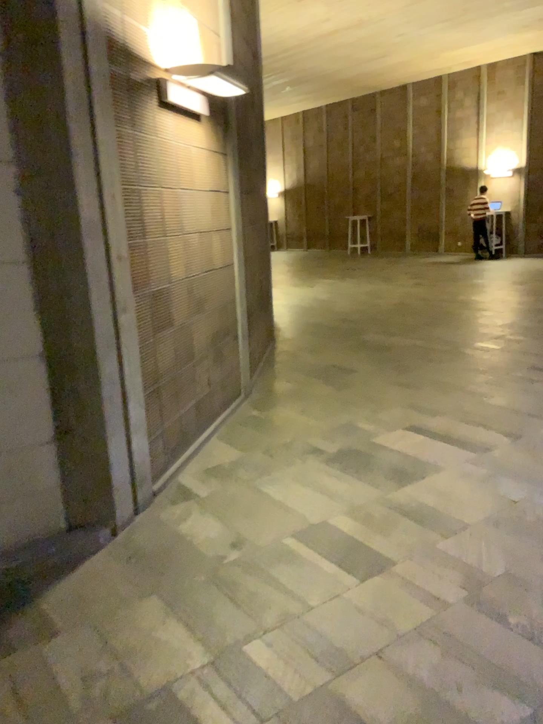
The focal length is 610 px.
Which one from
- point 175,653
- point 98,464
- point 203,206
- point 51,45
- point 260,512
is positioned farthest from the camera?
point 203,206

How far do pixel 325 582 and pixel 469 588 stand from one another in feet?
1.77

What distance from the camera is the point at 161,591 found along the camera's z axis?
2348 mm

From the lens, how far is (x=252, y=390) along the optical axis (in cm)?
491

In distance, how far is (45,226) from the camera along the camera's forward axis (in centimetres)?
245

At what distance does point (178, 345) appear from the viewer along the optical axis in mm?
3473

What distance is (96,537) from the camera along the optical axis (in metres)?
2.70

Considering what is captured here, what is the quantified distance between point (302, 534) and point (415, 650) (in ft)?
2.75

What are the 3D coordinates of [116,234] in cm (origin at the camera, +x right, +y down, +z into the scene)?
(-69, -54, 272)

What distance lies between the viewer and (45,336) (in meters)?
2.57

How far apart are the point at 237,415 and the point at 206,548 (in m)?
1.79

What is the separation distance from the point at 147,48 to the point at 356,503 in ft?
8.06

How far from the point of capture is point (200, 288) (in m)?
3.85

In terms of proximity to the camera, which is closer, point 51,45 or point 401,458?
point 51,45

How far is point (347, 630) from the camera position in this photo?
208 centimetres

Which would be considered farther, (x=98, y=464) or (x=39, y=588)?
(x=98, y=464)

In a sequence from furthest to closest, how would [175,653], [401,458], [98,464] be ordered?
[401,458] → [98,464] → [175,653]

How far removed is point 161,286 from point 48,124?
41.2 inches

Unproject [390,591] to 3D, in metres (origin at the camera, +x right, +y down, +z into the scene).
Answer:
(0.45, 0.89, 2.28)

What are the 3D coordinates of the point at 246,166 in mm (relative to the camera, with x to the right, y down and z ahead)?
(-194, -1497, 4848)

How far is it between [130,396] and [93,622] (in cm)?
107

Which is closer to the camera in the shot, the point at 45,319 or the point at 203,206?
the point at 45,319

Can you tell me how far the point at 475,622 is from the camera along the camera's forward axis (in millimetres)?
2082
